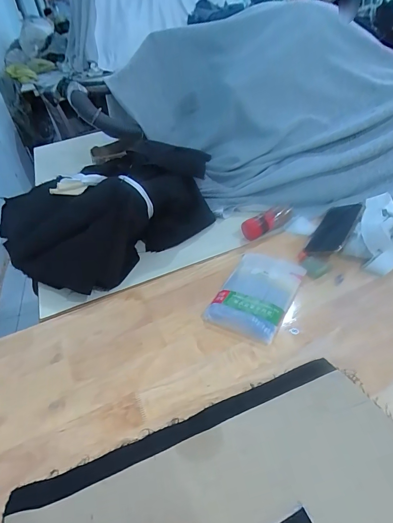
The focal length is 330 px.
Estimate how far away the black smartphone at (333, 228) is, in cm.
61.5
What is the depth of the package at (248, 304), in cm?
54.7
